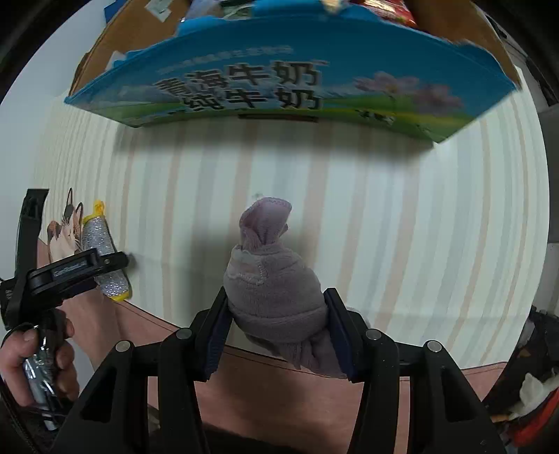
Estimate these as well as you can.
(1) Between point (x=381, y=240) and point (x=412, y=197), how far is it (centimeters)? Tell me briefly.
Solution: Close to 4.7 cm.
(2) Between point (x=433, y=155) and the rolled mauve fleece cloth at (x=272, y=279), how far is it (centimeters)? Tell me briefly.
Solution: Close to 17.6 cm.
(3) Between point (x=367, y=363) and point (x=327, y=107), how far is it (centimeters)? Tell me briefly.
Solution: Close to 15.9 cm.
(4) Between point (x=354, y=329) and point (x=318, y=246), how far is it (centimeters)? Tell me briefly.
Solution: Close to 10.1 cm.
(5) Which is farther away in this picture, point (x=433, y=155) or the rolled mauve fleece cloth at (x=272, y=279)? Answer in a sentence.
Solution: Point (x=433, y=155) is deeper.
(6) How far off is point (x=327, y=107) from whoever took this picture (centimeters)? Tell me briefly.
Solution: Maybe 13.7 cm.
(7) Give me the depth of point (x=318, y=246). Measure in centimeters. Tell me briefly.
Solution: About 17.4 cm.
